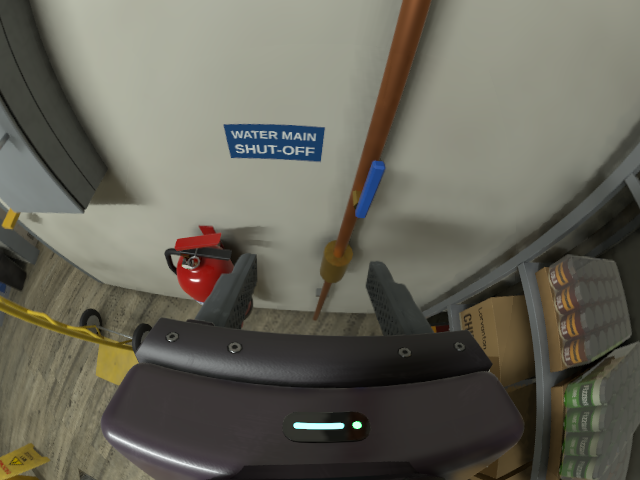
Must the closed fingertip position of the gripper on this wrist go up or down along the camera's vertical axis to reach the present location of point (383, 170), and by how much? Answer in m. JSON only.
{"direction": "up", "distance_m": 0.103}

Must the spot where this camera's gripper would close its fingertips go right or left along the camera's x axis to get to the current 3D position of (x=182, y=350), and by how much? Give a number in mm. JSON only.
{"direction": "left", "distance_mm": 35}

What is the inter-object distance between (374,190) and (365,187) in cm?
1.2

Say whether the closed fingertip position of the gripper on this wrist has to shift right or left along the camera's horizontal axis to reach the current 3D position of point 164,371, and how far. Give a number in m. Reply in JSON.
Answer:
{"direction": "left", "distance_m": 0.036}

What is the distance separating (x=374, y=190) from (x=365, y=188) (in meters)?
0.012

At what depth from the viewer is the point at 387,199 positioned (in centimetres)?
47.1

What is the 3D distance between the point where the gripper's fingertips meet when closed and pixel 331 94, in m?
0.241

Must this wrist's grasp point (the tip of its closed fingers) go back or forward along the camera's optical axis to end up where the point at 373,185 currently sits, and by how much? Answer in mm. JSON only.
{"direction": "forward", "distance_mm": 145}

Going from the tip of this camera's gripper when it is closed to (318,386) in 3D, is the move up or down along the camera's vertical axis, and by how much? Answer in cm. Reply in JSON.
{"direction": "down", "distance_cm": 1.7}

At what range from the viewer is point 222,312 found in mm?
98

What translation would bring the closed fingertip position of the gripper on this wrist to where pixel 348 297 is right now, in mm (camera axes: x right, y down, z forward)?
(129, 230, 903)

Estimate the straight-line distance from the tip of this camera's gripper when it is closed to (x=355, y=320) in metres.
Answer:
1.247

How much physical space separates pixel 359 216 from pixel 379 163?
0.341ft

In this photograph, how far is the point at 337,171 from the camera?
1.349 feet

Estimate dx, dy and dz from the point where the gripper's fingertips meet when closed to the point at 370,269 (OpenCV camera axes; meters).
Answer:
(0.037, -0.002, -0.005)

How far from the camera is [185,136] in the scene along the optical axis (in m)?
0.336

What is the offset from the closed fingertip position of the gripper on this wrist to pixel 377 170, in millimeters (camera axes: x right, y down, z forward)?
(73, -103, 121)

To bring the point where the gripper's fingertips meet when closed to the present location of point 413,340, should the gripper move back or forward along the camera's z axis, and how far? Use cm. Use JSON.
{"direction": "back", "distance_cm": 9.0}

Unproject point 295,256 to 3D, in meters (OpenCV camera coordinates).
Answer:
(-0.070, 0.047, 0.710)

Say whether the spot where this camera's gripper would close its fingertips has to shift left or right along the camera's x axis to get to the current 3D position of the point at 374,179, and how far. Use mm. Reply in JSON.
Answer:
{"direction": "right", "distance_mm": 72}
